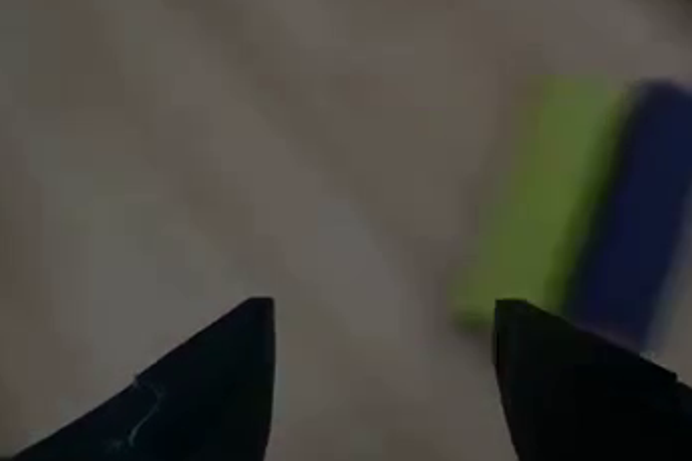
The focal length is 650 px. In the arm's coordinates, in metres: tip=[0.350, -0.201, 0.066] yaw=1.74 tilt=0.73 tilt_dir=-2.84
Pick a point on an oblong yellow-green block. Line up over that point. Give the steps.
Oblong yellow-green block: pixel (570, 129)
Going straight down, the gripper lands at: (392, 380)
Error right in the picture ≈ 0.052 m
Error up in the picture ≈ 0.065 m
Picture right, in the arm's axes = (cos(yaw), sin(yaw)) = (cos(1.74), sin(1.74)) = (-0.168, 0.986)
Picture up, in the arm's axes = (-sin(yaw), cos(yaw)) = (-0.986, -0.168)
Move = error right * picture right + error up * picture up = 0.052 * (-0.168, 0.986) + 0.065 * (-0.986, -0.168) = (-0.073, 0.040) m
New position = tip + move = (0.350, -0.201) + (-0.073, 0.040) = (0.277, -0.161) m
Distance to move = sqrt((-0.073)^2 + 0.040^2) = 0.083 m
Lined up already (within 0.02 m)? 0.083 >= 0.02, so no
